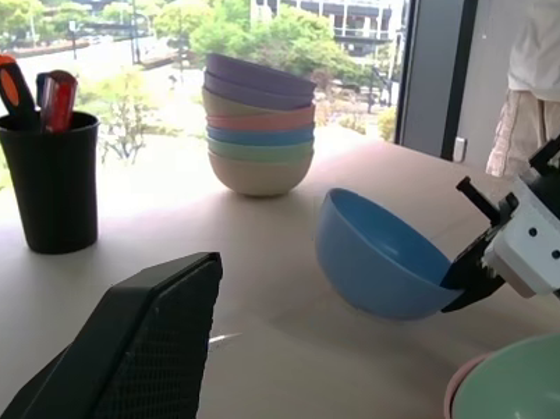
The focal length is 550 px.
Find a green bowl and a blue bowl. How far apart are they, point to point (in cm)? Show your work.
Green bowl: at (241, 152), depth ≈ 63.8 cm
Blue bowl: at (387, 270), depth ≈ 36.9 cm
Difference in the image plane ≈ 19.1 cm
Depth difference = 63.8 − 36.9 = 26.9 cm
Total distance = √(difference in the image plane² + depth difference²) = √(19.1² + 26.9²) = 33.0 cm
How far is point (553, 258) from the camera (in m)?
0.322
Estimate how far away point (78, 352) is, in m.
0.065
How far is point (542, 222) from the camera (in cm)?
33.0
